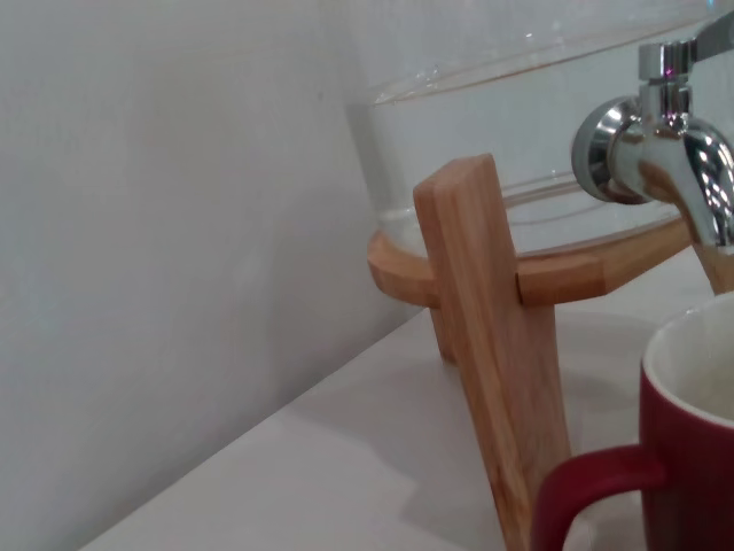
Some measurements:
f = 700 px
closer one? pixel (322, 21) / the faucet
That would be the faucet.
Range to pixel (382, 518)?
The camera is 0.297m from pixel (382, 518).
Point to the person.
I can't answer that: there isn't a person in the photo.
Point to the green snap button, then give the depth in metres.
I can't spot any green snap button.
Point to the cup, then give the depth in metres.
(688, 436), 0.164m
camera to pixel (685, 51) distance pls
Estimated at 0.186m.
